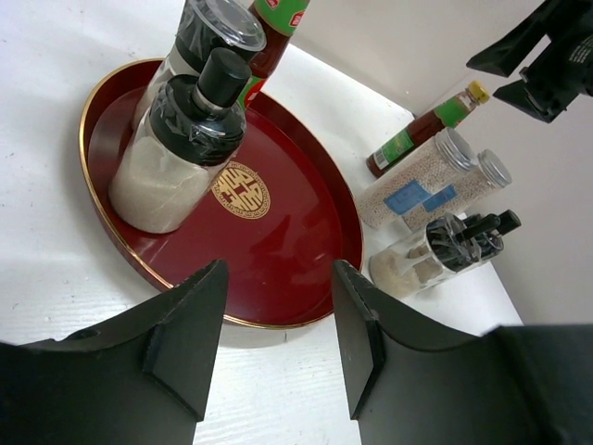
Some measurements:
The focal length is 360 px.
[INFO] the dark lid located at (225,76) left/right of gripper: left
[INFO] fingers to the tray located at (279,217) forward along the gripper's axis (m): 0.17
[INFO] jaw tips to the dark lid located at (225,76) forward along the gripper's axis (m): 0.11
